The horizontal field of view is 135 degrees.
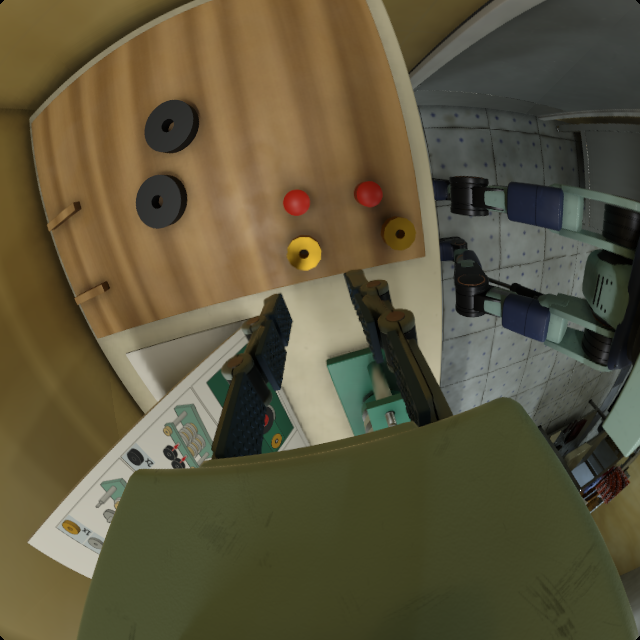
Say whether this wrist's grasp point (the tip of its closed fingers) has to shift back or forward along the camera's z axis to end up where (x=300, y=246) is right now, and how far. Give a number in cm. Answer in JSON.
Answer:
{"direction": "forward", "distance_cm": 5.2}

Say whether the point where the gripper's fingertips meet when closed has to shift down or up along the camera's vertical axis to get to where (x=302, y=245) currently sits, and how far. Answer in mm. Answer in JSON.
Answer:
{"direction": "up", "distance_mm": 57}

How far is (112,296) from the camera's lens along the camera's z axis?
0.817 ft

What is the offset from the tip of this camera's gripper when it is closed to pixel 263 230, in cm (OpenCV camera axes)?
(-4.9, -7.4, 5.9)

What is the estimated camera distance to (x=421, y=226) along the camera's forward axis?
0.232 m

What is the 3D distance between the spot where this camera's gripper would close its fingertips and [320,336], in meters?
0.124

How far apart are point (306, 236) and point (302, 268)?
2.8 centimetres

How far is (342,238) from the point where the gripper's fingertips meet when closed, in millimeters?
97

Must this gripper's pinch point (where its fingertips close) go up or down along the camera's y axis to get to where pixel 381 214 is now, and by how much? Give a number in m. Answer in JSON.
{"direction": "up", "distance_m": 0.089}

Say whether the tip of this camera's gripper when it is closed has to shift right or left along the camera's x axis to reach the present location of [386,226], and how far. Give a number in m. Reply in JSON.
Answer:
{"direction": "right", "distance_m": 0.058}

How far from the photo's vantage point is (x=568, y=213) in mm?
321

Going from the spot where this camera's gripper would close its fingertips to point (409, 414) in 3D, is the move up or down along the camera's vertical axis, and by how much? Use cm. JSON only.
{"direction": "down", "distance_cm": 3.9}

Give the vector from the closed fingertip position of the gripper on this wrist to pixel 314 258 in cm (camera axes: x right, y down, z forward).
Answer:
(-0.3, -4.7, 5.7)

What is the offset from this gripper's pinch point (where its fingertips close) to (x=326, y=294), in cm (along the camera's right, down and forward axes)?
(0.8, -2.0, 9.9)

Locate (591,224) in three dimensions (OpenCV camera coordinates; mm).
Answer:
(1290, -454, 762)

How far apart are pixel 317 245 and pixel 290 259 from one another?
0.026 metres

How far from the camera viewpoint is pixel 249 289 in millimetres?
255

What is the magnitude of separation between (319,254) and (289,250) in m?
0.026

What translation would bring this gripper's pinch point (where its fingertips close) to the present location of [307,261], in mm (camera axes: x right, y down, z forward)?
(-9, -44, 58)

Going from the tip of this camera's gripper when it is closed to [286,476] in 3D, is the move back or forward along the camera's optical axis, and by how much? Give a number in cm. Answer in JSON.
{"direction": "back", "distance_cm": 12.8}
